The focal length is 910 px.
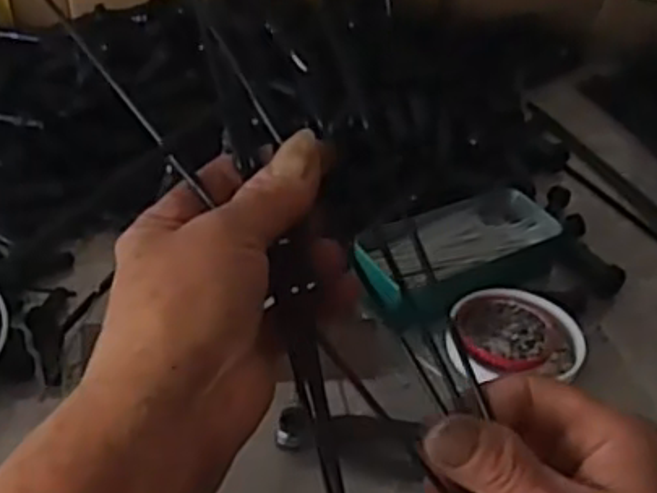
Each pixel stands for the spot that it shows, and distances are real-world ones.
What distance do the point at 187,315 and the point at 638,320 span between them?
45.9 cm

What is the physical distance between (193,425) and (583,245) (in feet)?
1.644

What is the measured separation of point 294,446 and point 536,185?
342mm

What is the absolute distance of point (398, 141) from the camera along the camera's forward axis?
759 millimetres

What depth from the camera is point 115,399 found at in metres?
0.261

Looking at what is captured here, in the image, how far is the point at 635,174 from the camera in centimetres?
82.1

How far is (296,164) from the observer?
0.334 m

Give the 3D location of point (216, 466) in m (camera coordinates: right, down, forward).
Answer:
(-0.035, 0.069, 0.280)

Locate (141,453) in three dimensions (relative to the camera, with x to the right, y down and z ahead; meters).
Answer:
(-0.053, 0.060, 0.259)

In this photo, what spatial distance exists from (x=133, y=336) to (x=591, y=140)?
2.254 feet

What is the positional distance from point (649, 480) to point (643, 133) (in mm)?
657

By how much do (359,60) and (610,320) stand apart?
13.86 inches

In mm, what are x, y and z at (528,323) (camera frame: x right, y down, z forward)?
(139, 54, 626)

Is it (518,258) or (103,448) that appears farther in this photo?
(518,258)

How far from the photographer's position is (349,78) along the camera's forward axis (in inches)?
32.08

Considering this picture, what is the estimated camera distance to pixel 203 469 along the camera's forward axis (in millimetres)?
275

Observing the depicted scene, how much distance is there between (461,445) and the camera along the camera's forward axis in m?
0.294

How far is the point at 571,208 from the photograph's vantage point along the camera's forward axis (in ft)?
2.477

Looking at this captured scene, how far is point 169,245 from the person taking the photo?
293 mm
